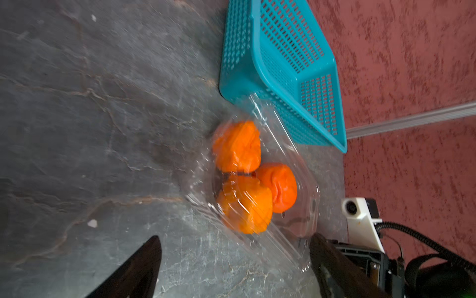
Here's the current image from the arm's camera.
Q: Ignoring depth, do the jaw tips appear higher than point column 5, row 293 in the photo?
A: Yes
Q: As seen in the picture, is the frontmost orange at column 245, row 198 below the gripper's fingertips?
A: No
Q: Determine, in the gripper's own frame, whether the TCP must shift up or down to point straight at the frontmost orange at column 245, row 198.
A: Down
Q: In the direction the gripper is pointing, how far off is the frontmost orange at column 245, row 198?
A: 0.087m
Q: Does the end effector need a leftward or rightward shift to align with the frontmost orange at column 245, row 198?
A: Right
